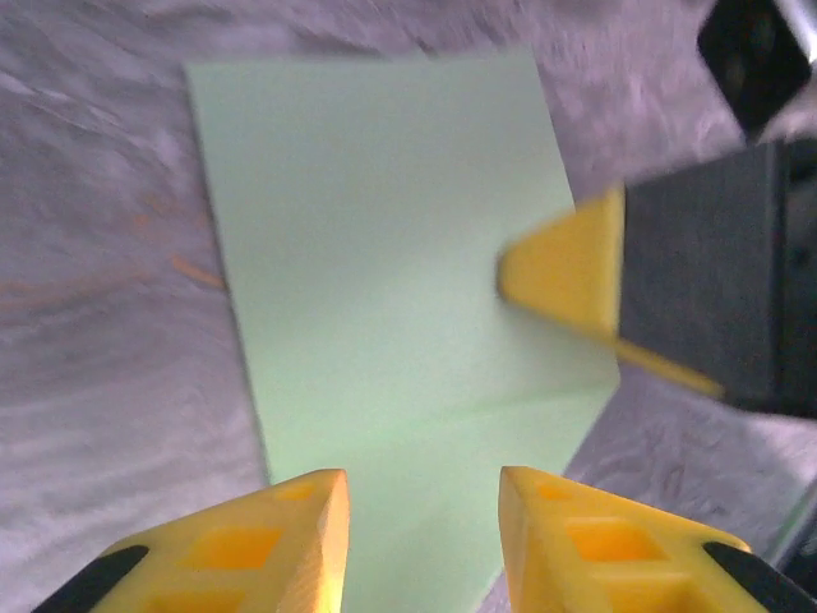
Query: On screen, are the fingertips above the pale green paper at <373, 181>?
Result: No.
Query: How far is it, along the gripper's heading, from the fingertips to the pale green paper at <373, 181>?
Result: 8.4 centimetres.
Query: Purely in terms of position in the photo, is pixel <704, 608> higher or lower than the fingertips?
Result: Lower.
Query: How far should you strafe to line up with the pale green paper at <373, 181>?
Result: 1.5 centimetres left.
